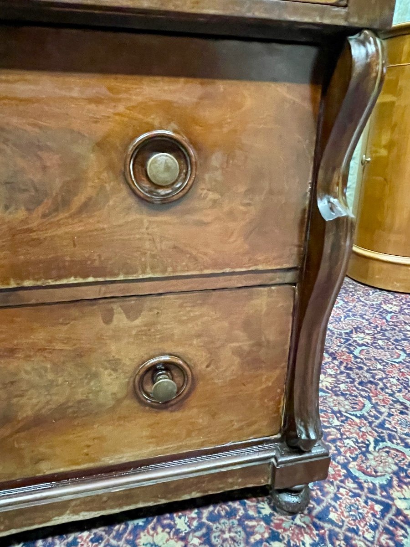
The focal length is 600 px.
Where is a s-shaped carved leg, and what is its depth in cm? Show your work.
Position in the image: (330, 230)
Edges: (294, 443), (366, 30)
Size in pixels = sqrt((366 - 294)^2 + (443 - 30)^2) = 419 px
Physical size ≈ 54.2 cm
Distance from the camera = focal length * physical size / size in pixels = 600 * 54.2 / 419 = 77.6 cm
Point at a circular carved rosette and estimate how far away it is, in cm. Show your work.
Position in the image: (160, 166)
Edges: (152, 131), (167, 202)
Size in pixels = sqrt((167 - 152)^2 + (202 - 131)^2) = 73 px
Physical size ≈ 8.8 cm
Distance from the camera = focal length * physical size / size in pixels = 600 * 8.8 / 73 = 72.3 cm
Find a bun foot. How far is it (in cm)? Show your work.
Position in the image: (291, 499)
Edges: (274, 503), (310, 494)
Size in pixels = sqrt((310 - 274)^2 + (503 - 494)^2) = 37 px
Physical size ≈ 5.9 cm
Distance from the camera = focal length * physical size / size in pixels = 600 * 5.9 / 37 = 95.7 cm
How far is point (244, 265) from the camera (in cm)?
79.7
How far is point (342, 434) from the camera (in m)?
1.133
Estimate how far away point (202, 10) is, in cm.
64.9
